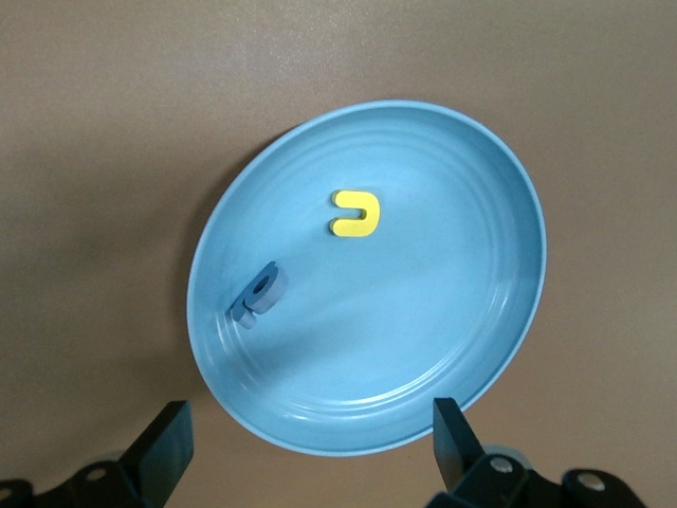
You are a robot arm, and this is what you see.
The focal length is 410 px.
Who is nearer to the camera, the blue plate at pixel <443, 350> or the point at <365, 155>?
The point at <365, 155>
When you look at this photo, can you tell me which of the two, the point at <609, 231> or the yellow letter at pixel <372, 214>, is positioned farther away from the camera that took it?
The point at <609, 231>
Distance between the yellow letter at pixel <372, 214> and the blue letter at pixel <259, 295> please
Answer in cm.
7.0 centimeters
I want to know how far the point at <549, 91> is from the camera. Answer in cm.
22.8 centimeters
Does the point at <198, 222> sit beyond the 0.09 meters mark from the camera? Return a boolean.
True
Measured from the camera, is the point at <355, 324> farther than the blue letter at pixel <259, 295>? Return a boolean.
True
